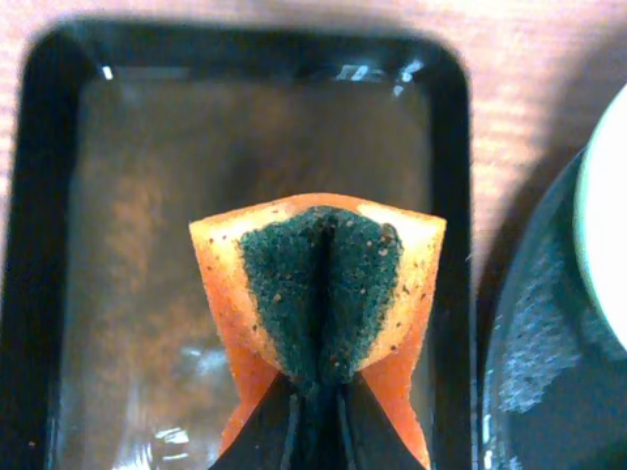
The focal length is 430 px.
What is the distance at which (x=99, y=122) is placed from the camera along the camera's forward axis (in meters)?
0.207

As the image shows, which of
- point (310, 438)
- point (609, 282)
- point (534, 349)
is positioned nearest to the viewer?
point (310, 438)

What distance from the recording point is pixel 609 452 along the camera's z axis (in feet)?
0.669

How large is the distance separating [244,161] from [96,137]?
7.3 centimetres

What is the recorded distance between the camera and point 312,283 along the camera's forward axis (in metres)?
0.082

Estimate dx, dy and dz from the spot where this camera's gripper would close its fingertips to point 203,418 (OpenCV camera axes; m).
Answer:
(-0.051, 0.051, 0.101)

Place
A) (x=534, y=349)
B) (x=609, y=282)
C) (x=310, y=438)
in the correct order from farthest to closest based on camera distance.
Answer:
(x=534, y=349), (x=609, y=282), (x=310, y=438)

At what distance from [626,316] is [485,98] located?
0.125m

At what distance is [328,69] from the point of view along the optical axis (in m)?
0.209

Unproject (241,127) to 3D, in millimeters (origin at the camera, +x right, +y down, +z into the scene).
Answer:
(-36, -53, 211)

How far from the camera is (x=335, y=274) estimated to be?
8.1 cm

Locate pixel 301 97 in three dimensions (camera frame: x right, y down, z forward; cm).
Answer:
(-0.6, -6.9, 21.3)

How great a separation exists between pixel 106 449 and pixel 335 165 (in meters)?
0.170

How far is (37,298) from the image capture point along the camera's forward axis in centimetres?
17.9

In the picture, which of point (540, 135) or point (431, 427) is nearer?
point (431, 427)

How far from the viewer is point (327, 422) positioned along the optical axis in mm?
80

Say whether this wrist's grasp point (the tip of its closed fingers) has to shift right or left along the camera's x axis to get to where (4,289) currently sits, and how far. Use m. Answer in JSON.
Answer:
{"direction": "left", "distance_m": 0.118}

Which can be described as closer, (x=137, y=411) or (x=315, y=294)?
(x=315, y=294)

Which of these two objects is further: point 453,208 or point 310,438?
point 453,208

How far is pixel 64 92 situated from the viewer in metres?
0.193

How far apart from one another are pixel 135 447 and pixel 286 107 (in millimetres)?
175

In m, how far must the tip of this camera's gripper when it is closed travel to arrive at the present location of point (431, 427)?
0.132

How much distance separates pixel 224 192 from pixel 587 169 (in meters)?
0.167

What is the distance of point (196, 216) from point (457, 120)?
128 mm

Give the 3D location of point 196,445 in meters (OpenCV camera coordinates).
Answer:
(-0.054, 0.097, 0.194)

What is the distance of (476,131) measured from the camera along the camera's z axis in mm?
221

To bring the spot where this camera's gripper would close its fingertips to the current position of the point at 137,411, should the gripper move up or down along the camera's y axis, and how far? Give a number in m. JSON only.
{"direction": "down", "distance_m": 0.047}
